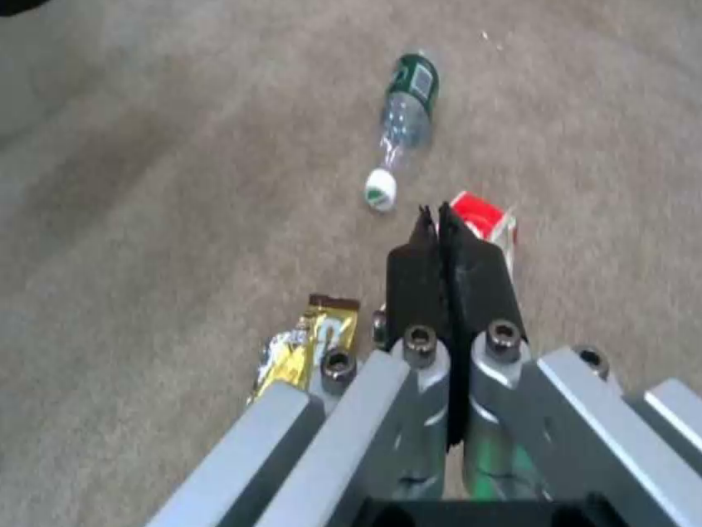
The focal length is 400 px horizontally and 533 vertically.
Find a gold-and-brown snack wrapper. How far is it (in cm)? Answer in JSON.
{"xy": [335, 314], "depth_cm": 36.5}
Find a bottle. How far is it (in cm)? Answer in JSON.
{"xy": [412, 90], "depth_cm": 45.2}
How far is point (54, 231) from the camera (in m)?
0.390
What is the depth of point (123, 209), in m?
0.409
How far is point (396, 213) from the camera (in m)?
0.439
